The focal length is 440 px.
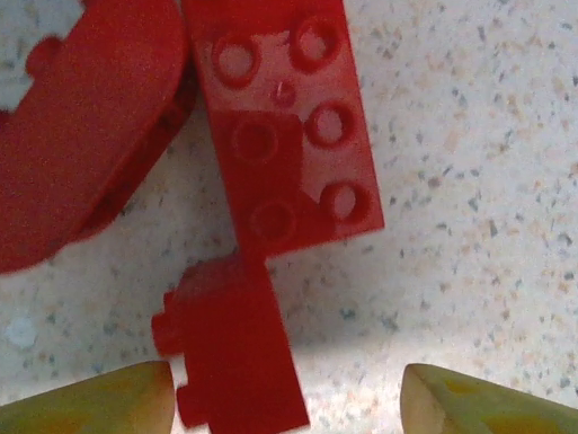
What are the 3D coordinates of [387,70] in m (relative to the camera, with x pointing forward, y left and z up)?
(0.109, -0.024, 0.036)

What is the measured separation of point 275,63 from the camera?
86mm

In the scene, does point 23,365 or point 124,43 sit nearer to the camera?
point 124,43

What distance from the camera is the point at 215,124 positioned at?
86mm

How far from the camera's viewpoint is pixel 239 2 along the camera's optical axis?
0.083m

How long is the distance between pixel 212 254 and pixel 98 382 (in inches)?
1.59

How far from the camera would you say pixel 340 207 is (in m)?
0.092

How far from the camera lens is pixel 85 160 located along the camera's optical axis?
0.073 meters

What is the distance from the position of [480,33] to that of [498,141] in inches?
1.09

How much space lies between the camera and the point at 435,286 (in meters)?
0.117

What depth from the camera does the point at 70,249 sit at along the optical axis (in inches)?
4.10

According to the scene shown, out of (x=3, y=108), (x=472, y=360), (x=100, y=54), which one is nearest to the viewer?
(x=100, y=54)

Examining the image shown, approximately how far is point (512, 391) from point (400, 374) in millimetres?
46

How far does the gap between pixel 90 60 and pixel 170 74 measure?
0.043 feet

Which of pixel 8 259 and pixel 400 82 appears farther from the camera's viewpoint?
pixel 400 82

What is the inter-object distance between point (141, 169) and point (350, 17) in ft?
0.202

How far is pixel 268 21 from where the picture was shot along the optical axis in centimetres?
8.4

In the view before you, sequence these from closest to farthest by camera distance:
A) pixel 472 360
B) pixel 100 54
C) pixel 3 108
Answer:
pixel 100 54 < pixel 3 108 < pixel 472 360

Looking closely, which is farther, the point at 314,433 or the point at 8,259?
the point at 314,433

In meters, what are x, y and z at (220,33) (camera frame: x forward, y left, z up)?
(0.083, 0.013, 0.035)

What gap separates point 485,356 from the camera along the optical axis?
0.122 metres

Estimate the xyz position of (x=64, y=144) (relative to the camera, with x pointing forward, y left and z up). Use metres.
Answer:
(0.072, 0.037, 0.012)

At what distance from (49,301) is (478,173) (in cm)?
11.3
